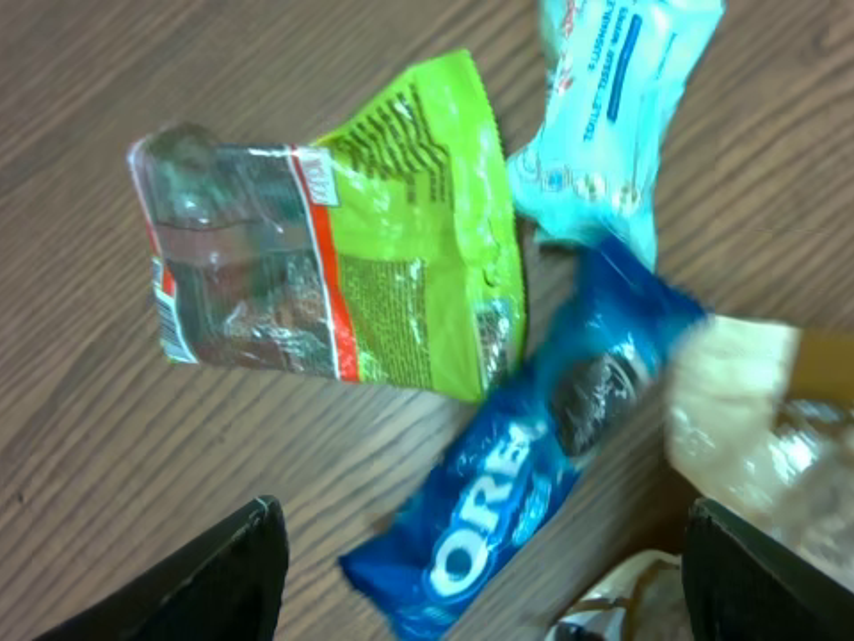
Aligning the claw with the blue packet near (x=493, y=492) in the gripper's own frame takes 0.2 in to the right and 3.4 in down.
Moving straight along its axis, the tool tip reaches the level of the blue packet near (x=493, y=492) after 4.3 in.
